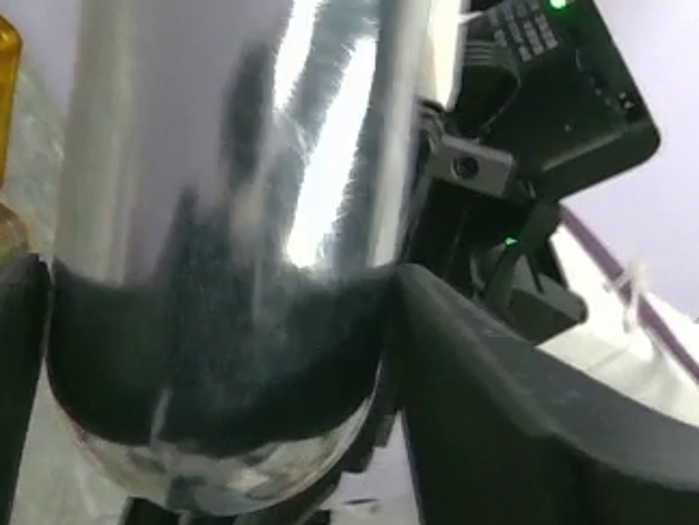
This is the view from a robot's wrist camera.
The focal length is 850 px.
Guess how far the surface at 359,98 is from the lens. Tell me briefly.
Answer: 5.1 in, roughly.
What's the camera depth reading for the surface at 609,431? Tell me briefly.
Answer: I'd estimate 3.2 in.
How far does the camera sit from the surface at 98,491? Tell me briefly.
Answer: Around 25.0 in.
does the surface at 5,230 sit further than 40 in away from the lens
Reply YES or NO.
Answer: NO
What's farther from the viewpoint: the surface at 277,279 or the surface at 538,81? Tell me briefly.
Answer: It would be the surface at 538,81.
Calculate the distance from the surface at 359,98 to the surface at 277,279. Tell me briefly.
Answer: About 1.2 in.
